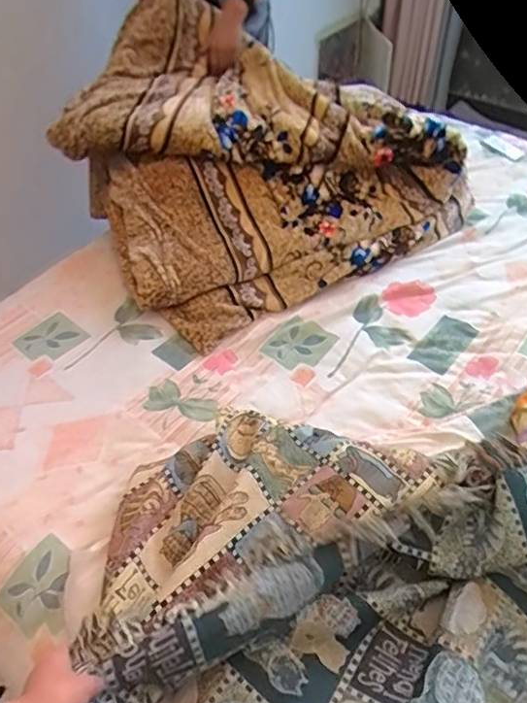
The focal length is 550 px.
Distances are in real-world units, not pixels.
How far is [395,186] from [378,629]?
0.96 meters

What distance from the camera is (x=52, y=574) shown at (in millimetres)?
809

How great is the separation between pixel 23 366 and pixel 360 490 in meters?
0.68

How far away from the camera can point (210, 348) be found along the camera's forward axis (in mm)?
1088

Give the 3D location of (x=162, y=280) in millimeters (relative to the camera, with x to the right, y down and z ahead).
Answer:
(-205, -145, 1119)

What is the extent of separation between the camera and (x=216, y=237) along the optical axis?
121.5 cm

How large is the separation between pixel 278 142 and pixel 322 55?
1.61 metres

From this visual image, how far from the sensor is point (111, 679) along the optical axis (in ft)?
1.95

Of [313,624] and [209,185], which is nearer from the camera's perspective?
[313,624]

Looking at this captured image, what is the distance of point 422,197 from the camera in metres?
1.29

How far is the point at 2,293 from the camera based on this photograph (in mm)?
1279

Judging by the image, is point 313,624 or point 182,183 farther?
point 182,183

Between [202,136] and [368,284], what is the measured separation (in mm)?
500

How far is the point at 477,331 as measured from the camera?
110.9cm

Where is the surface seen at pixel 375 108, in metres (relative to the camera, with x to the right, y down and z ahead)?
(0.263, -0.572, 1.297)

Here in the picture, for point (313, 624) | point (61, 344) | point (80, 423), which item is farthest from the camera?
point (61, 344)

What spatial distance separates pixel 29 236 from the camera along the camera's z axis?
4.558ft

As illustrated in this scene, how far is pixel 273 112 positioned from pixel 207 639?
108.3 centimetres

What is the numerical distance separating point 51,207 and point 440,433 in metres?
1.09

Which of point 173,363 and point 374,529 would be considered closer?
point 374,529

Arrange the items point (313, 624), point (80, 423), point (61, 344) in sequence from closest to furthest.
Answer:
point (313, 624) → point (80, 423) → point (61, 344)

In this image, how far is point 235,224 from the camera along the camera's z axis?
4.003 feet

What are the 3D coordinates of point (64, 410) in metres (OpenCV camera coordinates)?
(-0.363, 0.107, 1.008)
